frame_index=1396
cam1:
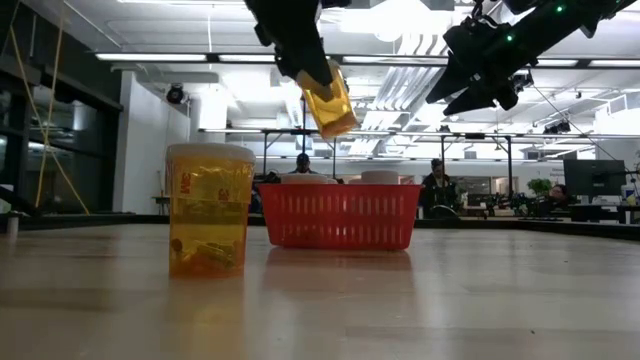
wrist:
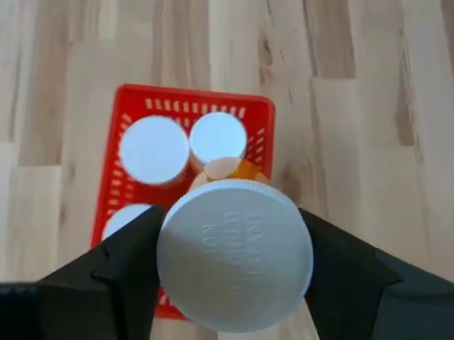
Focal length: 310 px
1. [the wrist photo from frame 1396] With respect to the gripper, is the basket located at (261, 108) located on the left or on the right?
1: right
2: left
1
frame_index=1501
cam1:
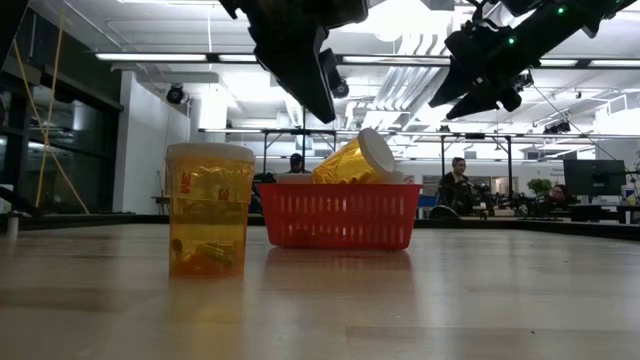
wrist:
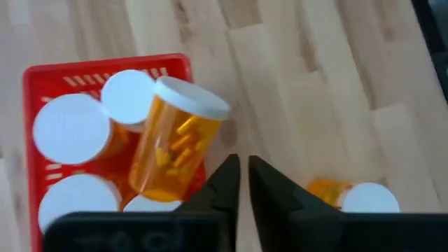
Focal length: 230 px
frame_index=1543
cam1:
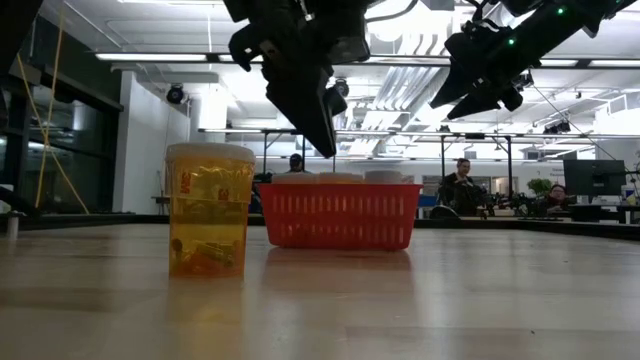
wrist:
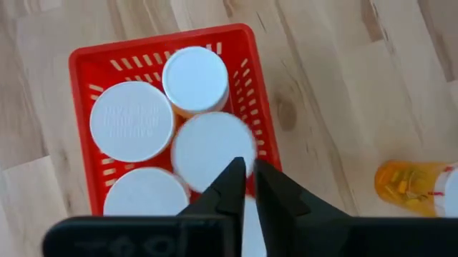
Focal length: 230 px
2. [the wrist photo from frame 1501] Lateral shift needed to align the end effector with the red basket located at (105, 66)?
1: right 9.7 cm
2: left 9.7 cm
2
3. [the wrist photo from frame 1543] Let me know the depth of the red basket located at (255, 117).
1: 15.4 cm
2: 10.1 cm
1
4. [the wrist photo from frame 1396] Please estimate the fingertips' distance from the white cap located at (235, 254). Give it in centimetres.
2.1 cm
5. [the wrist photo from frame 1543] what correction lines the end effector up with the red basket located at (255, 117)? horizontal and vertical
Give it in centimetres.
Right 0.6 cm and up 1.1 cm
